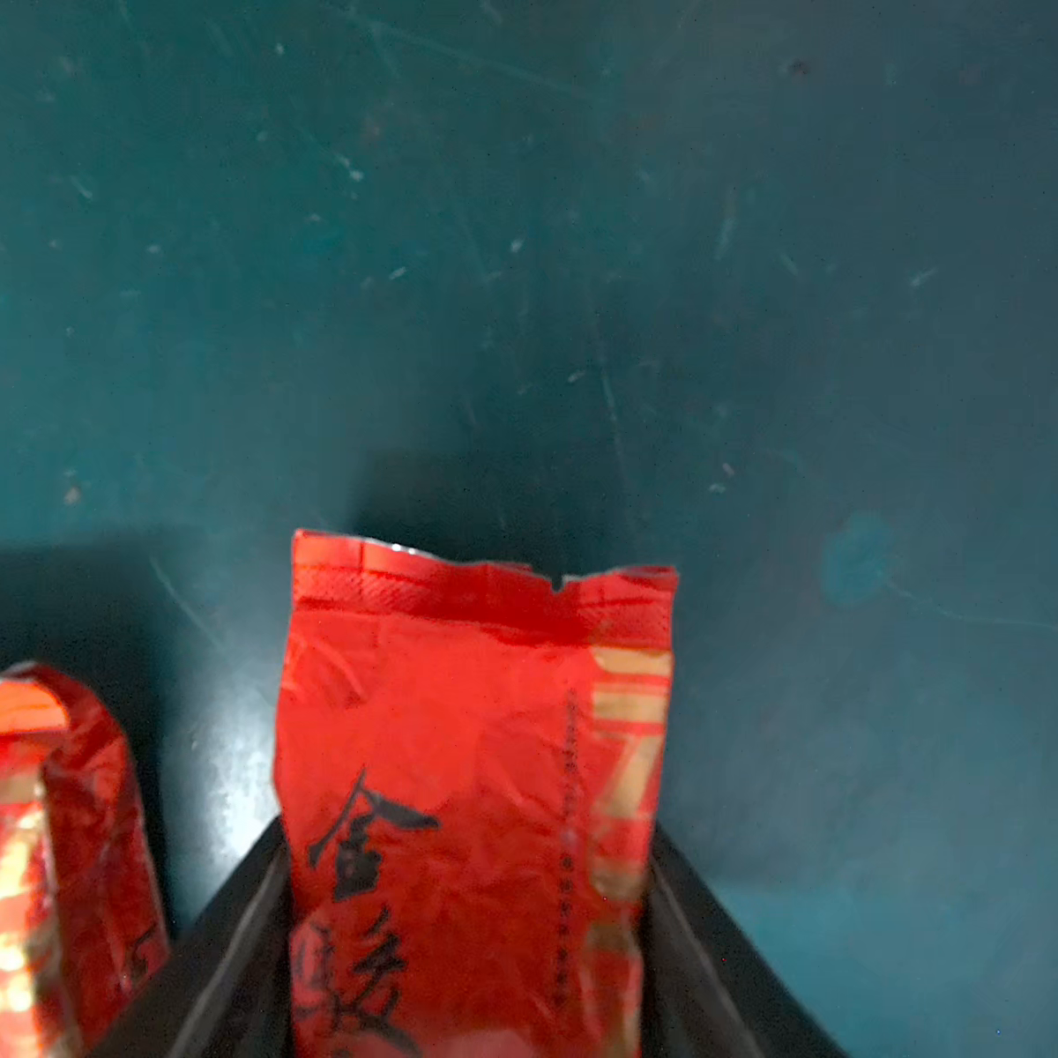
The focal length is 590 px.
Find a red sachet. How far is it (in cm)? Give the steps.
Position in the image: (497, 795)
Edge pixels: (278, 792), (652, 826)
Size in the image = √((652 - 278)² + (826 - 792)²) = 376 px
True size ≈ 4.4 cm
Depth = focal length · true size / size in the image = 590 · 4.4 / 376 = 6.9 cm
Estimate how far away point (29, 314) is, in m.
0.098
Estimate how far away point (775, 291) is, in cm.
9.5
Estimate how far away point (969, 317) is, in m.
0.095
